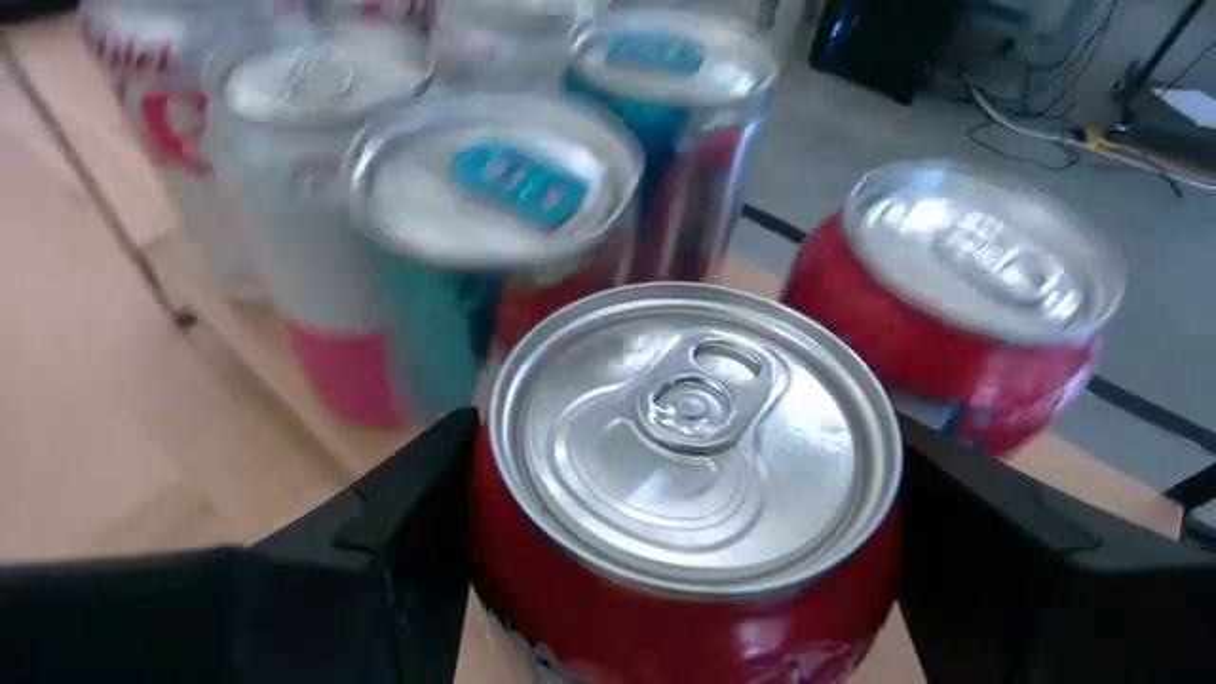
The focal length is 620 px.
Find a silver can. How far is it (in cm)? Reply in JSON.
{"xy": [496, 173], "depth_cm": 11.6}
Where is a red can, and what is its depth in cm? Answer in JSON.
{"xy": [690, 462], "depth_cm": 8.0}
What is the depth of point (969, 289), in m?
0.140
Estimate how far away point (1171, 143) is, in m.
1.874
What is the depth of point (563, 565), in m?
0.073
